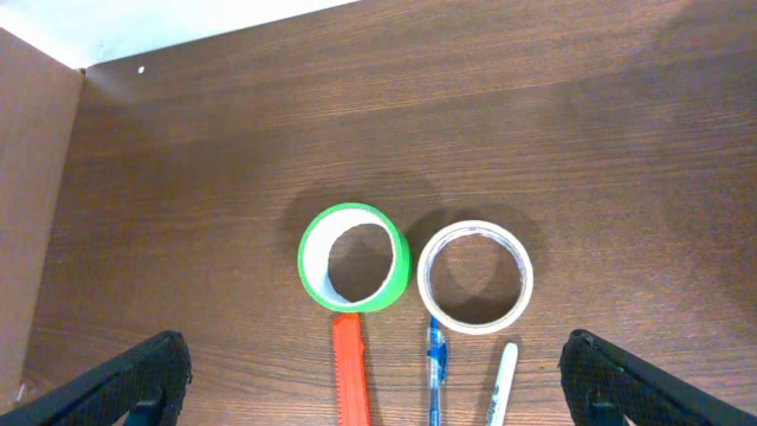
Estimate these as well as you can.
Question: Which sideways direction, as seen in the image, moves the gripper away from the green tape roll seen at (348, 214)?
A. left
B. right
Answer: B

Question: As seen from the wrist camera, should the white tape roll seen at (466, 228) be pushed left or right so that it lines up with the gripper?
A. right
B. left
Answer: B

